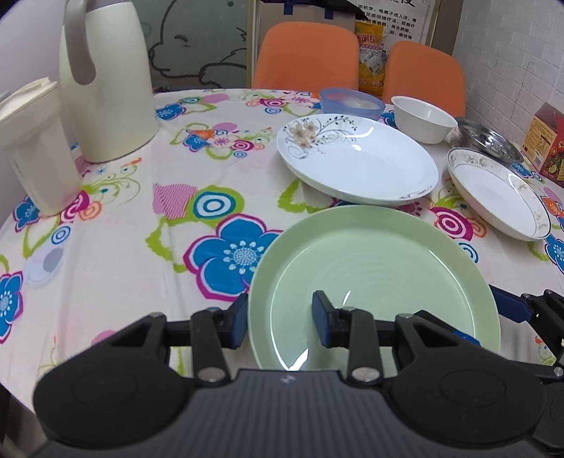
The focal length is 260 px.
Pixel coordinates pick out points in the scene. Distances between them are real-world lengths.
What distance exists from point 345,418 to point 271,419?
0.051 ft

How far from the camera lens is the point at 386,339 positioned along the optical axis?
9.4cm

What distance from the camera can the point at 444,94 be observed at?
77.9cm

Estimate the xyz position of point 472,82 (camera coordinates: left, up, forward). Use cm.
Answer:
(-85.1, 71.7, 86.0)

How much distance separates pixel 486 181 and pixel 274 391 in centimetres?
39.8

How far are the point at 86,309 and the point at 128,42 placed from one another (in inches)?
11.44

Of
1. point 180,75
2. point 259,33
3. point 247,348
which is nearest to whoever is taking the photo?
point 247,348

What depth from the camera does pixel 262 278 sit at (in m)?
0.15

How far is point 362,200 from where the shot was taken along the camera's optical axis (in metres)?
0.20

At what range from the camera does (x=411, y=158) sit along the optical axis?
0.28 metres

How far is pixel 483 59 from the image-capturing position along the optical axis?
2.382ft

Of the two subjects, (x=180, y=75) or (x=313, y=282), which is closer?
(x=313, y=282)

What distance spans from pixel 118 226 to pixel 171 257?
74 millimetres

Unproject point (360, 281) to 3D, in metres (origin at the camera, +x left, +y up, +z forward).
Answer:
(-0.046, -0.031, 0.169)

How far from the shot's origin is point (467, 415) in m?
0.04

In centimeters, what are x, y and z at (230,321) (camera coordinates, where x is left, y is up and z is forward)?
(2.6, -3.7, 10.5)

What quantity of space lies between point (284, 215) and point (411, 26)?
4.625 ft

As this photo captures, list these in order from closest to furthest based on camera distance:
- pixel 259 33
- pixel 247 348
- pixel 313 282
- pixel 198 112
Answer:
pixel 247 348 < pixel 313 282 < pixel 198 112 < pixel 259 33

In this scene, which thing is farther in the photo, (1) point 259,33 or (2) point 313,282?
(1) point 259,33

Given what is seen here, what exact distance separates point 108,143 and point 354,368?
0.35m

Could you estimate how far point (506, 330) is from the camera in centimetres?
15.2

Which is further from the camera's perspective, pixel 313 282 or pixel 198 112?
pixel 198 112

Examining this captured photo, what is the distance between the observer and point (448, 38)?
0.91 meters
